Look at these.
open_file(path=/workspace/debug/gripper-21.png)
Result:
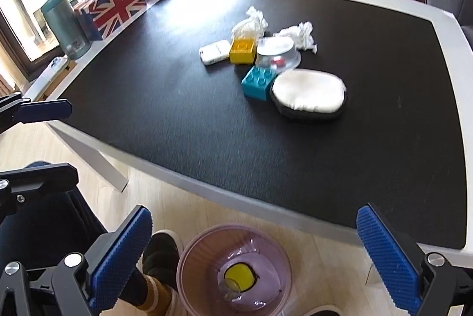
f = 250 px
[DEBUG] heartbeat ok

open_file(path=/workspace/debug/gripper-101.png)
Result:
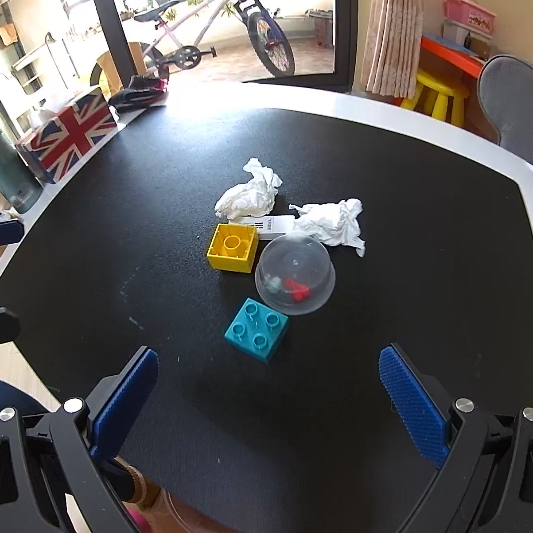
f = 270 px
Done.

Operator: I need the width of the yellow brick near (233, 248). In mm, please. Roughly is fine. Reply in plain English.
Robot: Maybe 36 mm.
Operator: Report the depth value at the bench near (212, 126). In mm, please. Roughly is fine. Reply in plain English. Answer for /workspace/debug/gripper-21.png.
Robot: The bench near (212, 126) sits about 283 mm away.
